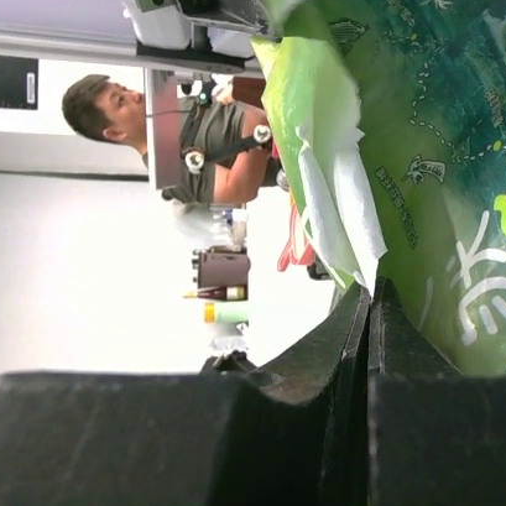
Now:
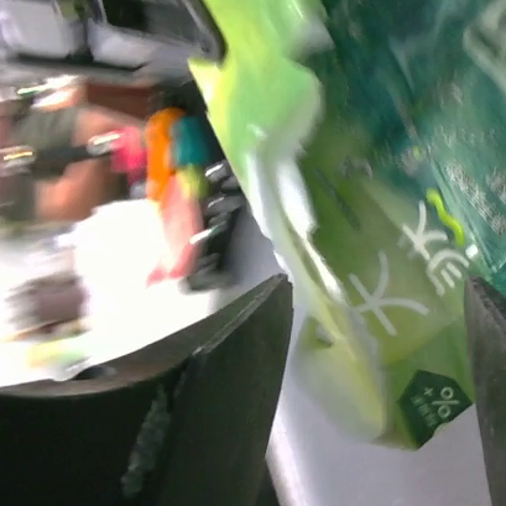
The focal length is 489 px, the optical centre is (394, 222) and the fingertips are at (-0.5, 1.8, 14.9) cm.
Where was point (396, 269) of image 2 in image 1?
[436, 301]
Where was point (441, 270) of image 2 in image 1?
[480, 305]
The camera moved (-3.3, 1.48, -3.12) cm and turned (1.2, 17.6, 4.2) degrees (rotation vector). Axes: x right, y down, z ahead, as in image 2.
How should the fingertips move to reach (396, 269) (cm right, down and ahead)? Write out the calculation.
Same point in image 1: (436, 301)
Lens distortion: small
With the camera's turn undone = (436, 301) rotated by (-1.2, -17.6, -4.2) degrees = (290, 316)
Shift in x = 290 - 396 = -106 px
Pixels from centre = 290 - 394 = -104 px
Depth = (focal length * move right - pixels from centre * move ahead) / shift = (489 * (-3.3) - (-104) * (-3.12)) / (-106) = (-1613.7 - 324.48) / (-106) = -1938.18 / (-106) = 18.3 cm
Right of the camera = (x - centre x) * depth / focal length = (396 - 394) * 18.3 / 489 = 0.1 cm
Down from the camera = (y - centre y) * depth / focal length = (269 - 222) * 18.3 / 489 = 1.8 cm
From the fingertips = (right, down, depth) - fingertips = (0.1, 1.8, 18.3) - (-0.5, 1.8, 14.9) = (0.6, 0.0, 3.4) cm
Between the fingers? no
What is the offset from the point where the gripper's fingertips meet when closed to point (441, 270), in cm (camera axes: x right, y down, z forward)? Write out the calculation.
Same point in image 1: (480, 305)
Lens distortion: small
With the camera's turn undone = (480, 305) rotated by (-1.2, -17.6, -4.2) degrees = (335, 314)
Shift in x = 335 - 441 = -106 px
Pixels from centre = 335 - 394 = -59 px
Depth = (focal length * move right - pixels from centre * move ahead) / shift = (489 * (-3.3) - (-59) * (-3.12)) / (-106) = (-1613.7 - 184.08) / (-106) = -1797.78 / (-106) = 17.0 cm
Right of the camera = (x - centre x) * depth / focal length = (441 - 394) * 17.0 / 489 = 1.6 cm
Down from the camera = (y - centre y) * depth / focal length = (270 - 222) * 17.0 / 489 = 1.7 cm
From the fingertips = (right, down, depth) - fingertips = (1.6, 1.7, 17.0) - (-0.5, 1.8, 14.9) = (2.1, -0.1, 2.1) cm
Between the fingers? maybe
